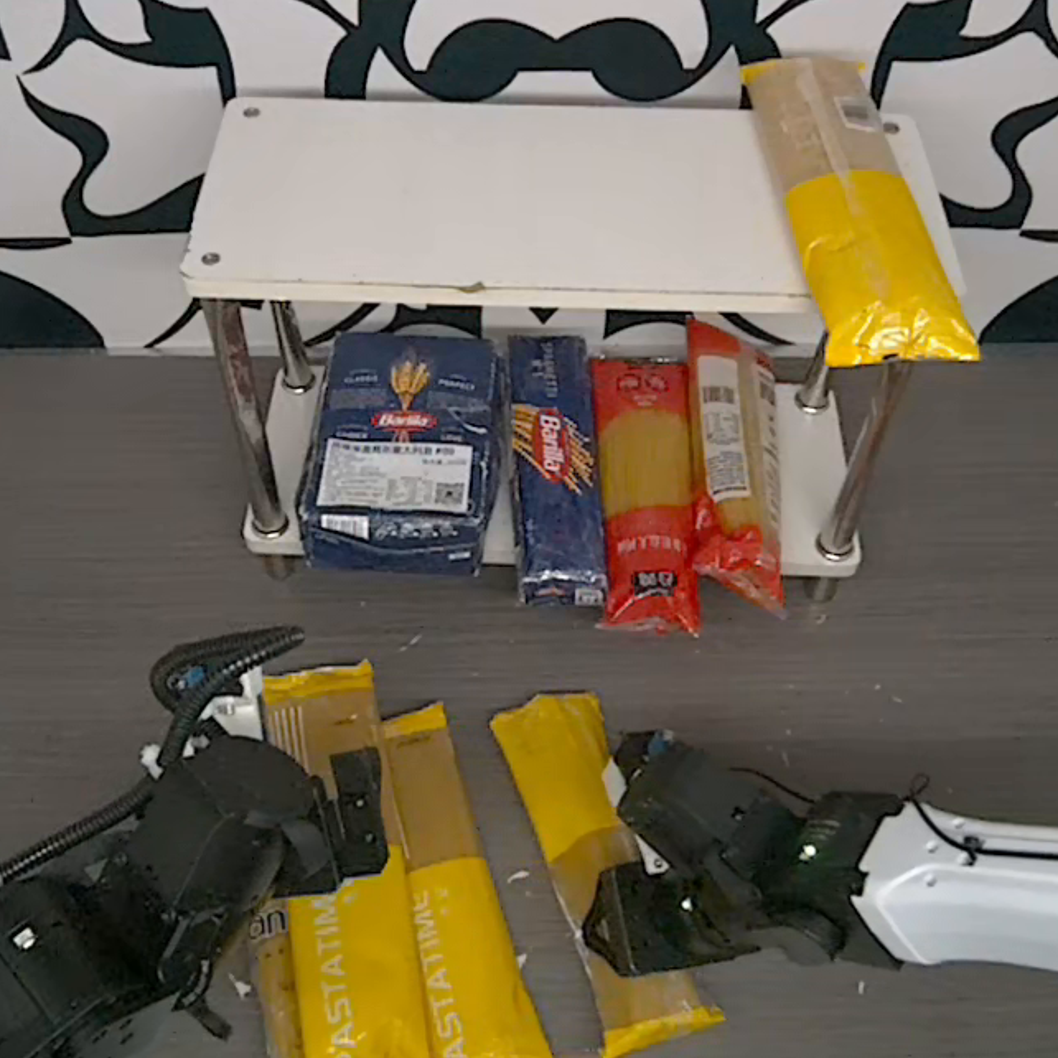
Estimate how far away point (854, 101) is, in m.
0.876
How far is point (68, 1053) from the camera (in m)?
0.510
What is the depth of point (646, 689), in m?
0.971
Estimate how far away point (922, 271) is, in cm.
76.5
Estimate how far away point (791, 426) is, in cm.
110.5
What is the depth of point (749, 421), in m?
1.046
